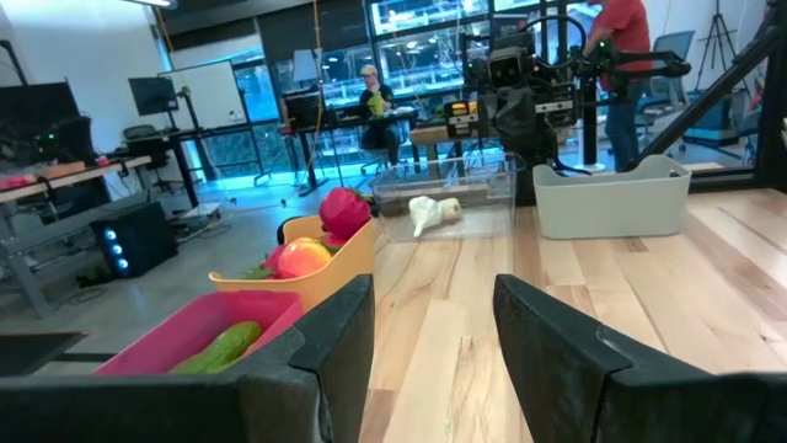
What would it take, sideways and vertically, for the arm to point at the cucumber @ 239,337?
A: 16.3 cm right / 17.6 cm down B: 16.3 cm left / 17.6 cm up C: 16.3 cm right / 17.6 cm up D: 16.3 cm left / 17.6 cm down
D
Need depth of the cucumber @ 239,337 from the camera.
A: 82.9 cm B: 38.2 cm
B
